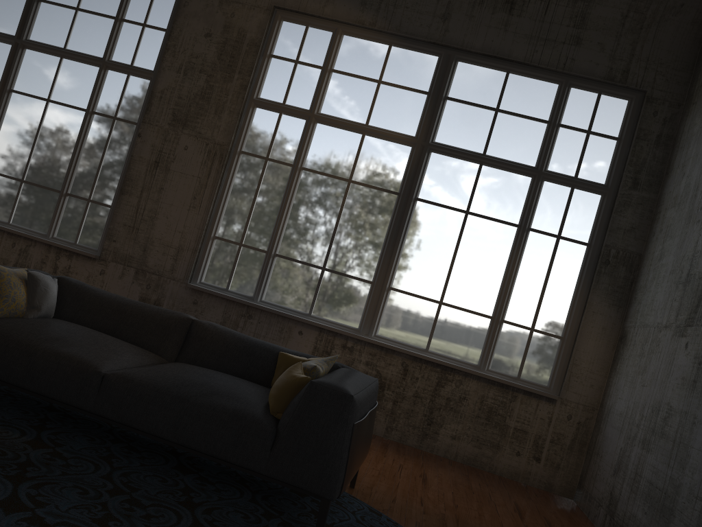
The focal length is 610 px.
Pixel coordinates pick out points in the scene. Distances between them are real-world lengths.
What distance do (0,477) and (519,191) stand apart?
18.0ft

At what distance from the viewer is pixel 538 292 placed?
21.4ft

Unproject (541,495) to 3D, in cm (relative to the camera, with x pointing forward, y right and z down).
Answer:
(603, 189, 210)

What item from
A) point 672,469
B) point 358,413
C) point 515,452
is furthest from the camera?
point 515,452

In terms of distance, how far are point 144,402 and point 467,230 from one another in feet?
14.0

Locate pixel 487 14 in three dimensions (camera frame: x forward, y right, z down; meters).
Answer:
(6.74, 1.51, -2.98)

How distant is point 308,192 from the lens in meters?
6.93

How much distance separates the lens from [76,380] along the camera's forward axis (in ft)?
11.4

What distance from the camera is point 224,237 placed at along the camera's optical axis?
7021mm

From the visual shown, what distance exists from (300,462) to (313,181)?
4.28 m

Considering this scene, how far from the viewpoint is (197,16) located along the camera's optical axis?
7.19 metres

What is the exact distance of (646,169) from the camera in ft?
21.0

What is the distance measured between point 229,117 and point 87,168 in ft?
6.10

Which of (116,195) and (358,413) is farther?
(116,195)

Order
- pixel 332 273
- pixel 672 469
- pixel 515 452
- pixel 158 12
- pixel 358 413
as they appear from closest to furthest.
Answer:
pixel 358 413 → pixel 672 469 → pixel 515 452 → pixel 332 273 → pixel 158 12

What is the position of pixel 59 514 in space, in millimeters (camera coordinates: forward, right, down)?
(2714, -1303, 1031)

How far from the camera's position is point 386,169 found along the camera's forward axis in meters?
6.83

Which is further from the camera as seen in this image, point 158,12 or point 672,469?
point 158,12

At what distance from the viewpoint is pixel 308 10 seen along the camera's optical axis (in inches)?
276

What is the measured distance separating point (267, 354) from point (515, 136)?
400 centimetres

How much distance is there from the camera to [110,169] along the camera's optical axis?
23.8ft

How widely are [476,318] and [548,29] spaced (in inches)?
128

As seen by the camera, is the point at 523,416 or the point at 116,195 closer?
the point at 523,416
